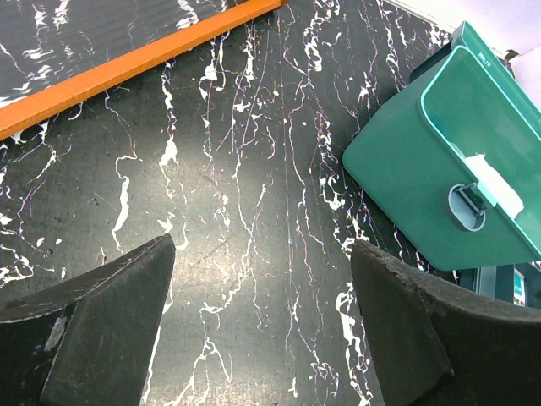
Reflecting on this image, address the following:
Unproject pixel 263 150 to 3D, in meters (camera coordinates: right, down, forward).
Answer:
(-0.001, -0.059, 0.359)

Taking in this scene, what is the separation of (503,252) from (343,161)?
19.2 centimetres

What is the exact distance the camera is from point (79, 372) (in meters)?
0.076

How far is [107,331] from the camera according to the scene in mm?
89

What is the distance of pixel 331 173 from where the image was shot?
0.393 meters

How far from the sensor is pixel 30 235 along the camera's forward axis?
0.243 meters

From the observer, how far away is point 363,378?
0.333m

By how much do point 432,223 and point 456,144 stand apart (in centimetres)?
15.6

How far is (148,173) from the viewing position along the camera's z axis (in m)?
0.296

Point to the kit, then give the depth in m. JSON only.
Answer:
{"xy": [414, 178], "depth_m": 0.342}

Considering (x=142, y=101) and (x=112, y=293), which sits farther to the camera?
(x=142, y=101)

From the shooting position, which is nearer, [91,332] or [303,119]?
[91,332]

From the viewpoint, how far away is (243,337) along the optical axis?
0.958 feet

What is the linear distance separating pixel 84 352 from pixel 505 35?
929 mm

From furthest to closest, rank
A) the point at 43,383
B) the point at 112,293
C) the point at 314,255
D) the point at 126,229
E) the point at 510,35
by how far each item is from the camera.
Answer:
the point at 510,35 > the point at 314,255 > the point at 126,229 > the point at 112,293 > the point at 43,383

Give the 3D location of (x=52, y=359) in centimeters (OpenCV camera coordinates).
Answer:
(-4.3, 3.1, 6.6)

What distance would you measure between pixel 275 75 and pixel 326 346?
0.307 meters

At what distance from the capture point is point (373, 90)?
1.560ft
